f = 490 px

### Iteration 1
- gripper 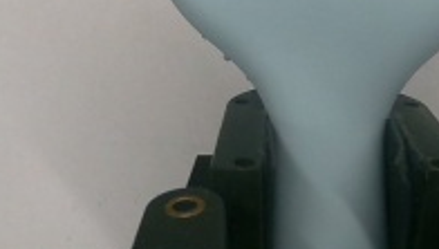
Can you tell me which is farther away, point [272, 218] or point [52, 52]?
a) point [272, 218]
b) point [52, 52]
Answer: b
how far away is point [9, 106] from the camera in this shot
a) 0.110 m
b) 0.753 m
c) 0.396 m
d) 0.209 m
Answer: d
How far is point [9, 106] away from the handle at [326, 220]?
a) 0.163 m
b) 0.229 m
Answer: a
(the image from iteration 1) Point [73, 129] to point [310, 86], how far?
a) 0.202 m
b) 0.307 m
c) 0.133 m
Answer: c

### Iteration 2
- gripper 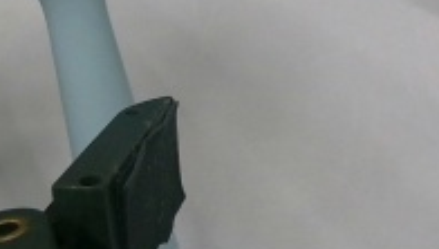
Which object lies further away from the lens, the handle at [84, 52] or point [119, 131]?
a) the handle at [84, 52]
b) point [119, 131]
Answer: a

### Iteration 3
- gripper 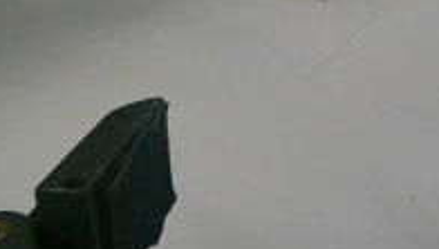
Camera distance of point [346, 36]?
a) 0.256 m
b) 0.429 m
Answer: a
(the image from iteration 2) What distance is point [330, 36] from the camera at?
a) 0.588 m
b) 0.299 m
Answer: b
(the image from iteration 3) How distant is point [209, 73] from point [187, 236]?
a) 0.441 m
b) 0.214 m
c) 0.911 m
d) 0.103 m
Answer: d

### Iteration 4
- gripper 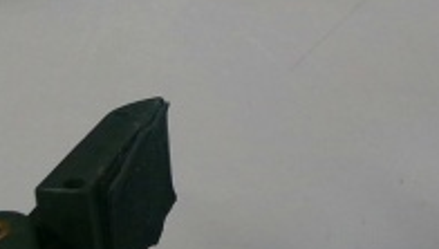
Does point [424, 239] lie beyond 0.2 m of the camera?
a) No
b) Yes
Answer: a
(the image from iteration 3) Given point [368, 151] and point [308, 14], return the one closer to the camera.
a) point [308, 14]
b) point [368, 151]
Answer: b
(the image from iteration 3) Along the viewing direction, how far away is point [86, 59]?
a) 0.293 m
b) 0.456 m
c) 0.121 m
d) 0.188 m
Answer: a
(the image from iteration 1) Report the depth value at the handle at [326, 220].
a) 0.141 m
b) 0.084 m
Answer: b
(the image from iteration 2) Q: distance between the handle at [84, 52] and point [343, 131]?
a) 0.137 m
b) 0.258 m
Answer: a
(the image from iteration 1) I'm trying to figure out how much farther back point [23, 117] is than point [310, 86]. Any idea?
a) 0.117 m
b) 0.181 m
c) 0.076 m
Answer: a
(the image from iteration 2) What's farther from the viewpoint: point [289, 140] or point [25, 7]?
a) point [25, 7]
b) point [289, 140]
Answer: a
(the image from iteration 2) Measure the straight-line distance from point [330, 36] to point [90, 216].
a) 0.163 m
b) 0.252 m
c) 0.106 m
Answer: b
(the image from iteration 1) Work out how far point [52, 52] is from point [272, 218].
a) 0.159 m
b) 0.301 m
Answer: a
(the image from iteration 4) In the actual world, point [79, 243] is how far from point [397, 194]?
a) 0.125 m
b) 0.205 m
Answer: a
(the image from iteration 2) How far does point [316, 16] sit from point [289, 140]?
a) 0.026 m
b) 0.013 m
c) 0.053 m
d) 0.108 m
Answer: d
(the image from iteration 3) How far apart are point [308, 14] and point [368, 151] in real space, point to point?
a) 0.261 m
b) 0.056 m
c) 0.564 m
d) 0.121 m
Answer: d
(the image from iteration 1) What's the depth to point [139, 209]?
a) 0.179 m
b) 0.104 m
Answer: a
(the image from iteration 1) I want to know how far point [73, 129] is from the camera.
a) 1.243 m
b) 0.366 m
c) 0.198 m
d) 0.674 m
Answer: c
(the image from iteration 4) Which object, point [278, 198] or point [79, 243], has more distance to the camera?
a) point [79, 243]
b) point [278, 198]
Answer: b
